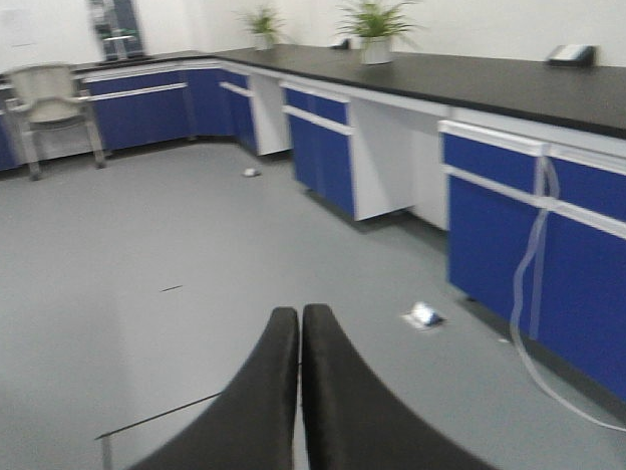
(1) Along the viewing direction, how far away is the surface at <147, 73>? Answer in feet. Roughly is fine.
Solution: Around 13 ft.
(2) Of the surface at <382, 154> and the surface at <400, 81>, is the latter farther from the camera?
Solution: no
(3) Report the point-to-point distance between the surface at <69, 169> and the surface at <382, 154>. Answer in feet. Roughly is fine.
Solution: 9 ft or so.
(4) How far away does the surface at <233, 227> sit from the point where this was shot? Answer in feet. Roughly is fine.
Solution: The surface at <233, 227> sits about 9 ft away.
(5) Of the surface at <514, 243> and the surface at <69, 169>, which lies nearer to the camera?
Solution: I'd say the surface at <514, 243>.
